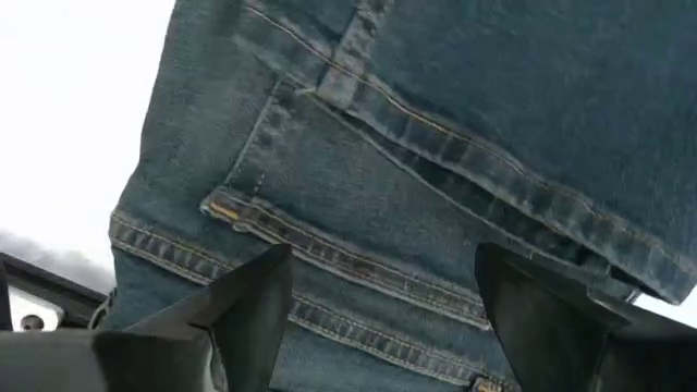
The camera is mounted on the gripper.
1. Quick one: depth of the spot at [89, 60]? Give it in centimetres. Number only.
15.2
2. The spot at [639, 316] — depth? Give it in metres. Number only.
0.062
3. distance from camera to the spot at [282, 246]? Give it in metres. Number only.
0.104
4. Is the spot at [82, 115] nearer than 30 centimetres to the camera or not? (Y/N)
Y
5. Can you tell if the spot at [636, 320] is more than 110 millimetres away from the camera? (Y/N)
N
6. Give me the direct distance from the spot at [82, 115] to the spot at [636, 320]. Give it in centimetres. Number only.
20.6
